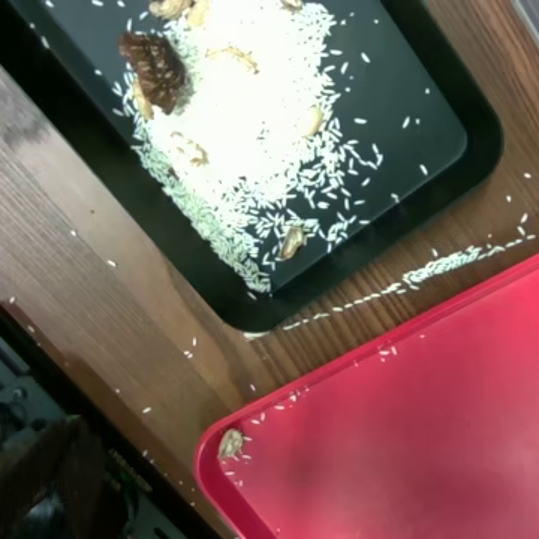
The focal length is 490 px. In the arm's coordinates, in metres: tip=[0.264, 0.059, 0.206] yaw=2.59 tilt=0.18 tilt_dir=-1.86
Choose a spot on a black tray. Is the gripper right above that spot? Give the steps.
Black tray: at (457, 147)
Where the gripper would land: (347, 227)
Offset right in the image ≈ 0.063 m
Offset up in the image ≈ 0.049 m
Image right, in the arm's axes = (cos(yaw), sin(yaw)) = (cos(2.59), sin(2.59)) = (-0.852, 0.524)
Image up, in the arm's axes = (-sin(yaw), cos(yaw)) = (-0.524, -0.852)
Move = offset right · image right + offset up · image up = 0.063 · (-0.852, 0.524) + 0.049 · (-0.524, -0.852) = (-0.079, -0.009) m
New position = tip + move = (0.264, 0.059) + (-0.079, -0.009) = (0.185, 0.050) m
Distance to move = √((-0.079)² + (-0.009)²) = 0.080 m
Lined up (within 0.02 m)? 0.080 ≥ 0.02, so no
